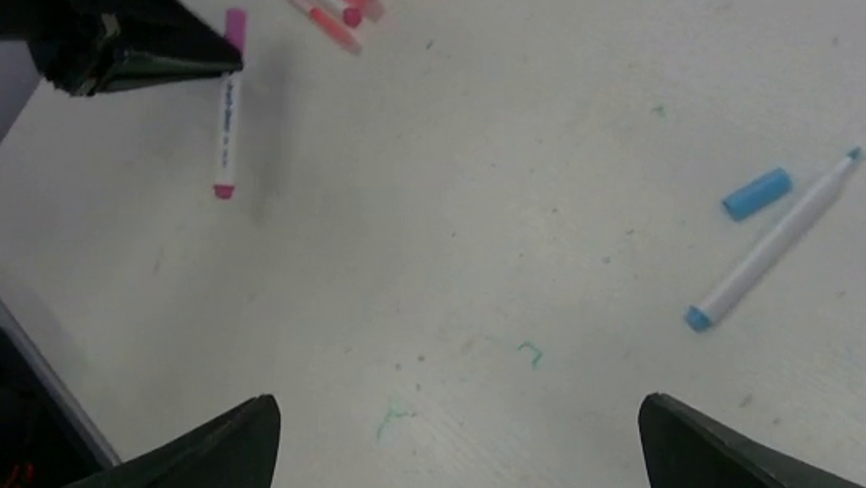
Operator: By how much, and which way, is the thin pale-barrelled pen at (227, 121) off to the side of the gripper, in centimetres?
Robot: 15.1 cm to the left.
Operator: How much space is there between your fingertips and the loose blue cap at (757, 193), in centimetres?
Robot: 22.4 cm.
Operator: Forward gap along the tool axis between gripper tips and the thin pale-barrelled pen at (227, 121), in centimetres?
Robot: 26.8 cm.
